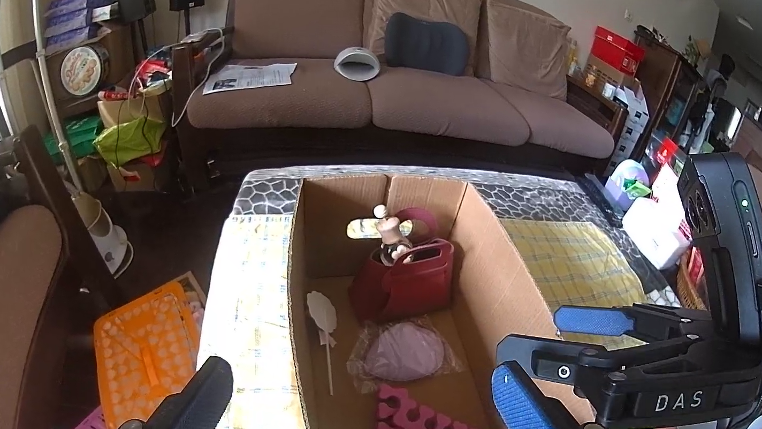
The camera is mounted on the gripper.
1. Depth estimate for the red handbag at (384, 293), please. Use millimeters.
That's 337 mm.
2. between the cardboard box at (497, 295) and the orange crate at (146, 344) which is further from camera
My answer is the orange crate.
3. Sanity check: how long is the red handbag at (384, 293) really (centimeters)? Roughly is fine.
around 12 cm
